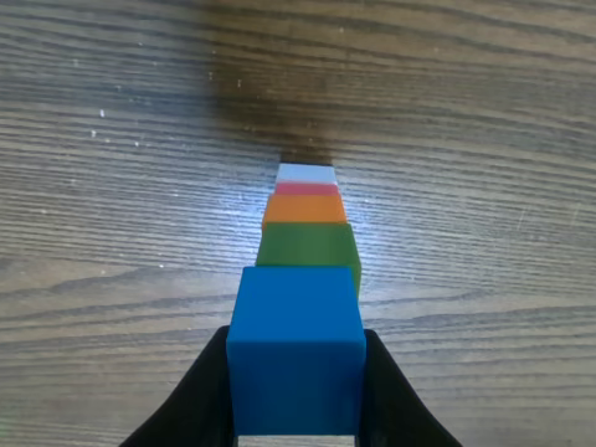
Checking the point at x=410, y=47 against the blue cube at x=297, y=361, the one with less depth is the blue cube at x=297, y=361.
Checking the point at x=527, y=157 against the point at x=24, y=286, the one with less depth is the point at x=527, y=157.
Checking the point at x=340, y=73 against the point at x=286, y=426, the one with less depth is the point at x=286, y=426.
Checking the point at x=19, y=409 against the point at x=193, y=206, the one with less depth is the point at x=193, y=206.
Going straight from the blue cube at x=297, y=361 to the point at x=193, y=206 covers 140 millimeters.
The distance from the point at x=340, y=73 to the point at x=410, y=47 is 31 millimeters.
